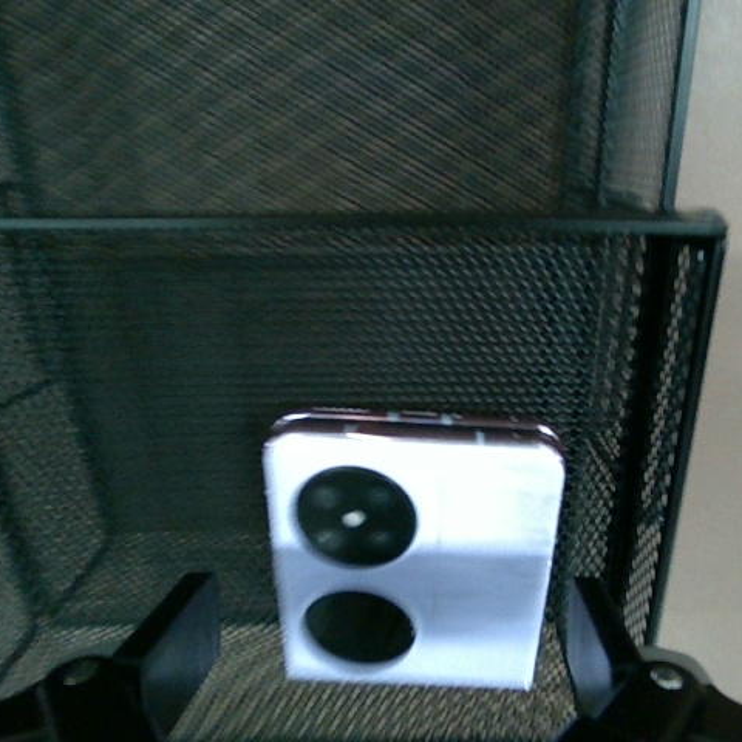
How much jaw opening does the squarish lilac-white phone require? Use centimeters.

approximately 8.2 centimeters

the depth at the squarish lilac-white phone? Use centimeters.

approximately 17.3 centimeters

